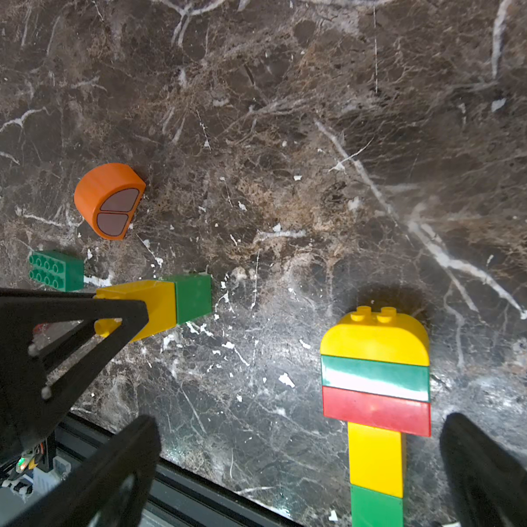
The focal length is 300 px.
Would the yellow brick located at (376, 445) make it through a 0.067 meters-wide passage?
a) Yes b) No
a
